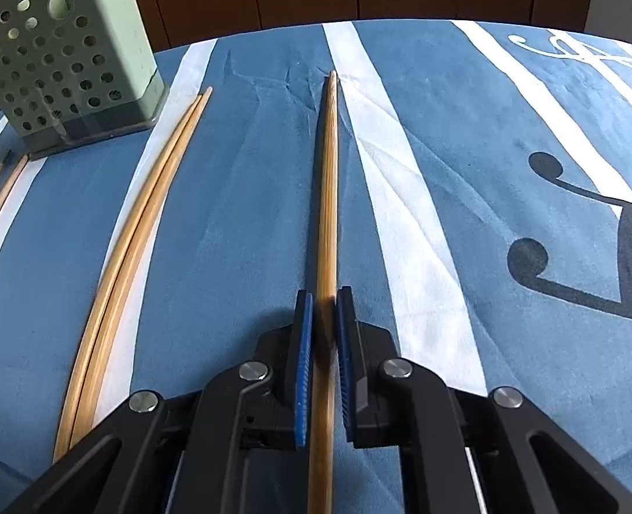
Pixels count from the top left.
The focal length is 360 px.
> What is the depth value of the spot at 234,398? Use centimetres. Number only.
7.4
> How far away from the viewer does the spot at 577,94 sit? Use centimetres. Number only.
20.2
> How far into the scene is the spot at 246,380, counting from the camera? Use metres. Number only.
0.080
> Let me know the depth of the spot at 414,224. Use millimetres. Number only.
150
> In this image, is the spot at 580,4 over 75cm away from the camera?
yes
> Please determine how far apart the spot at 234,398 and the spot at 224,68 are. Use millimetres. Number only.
255
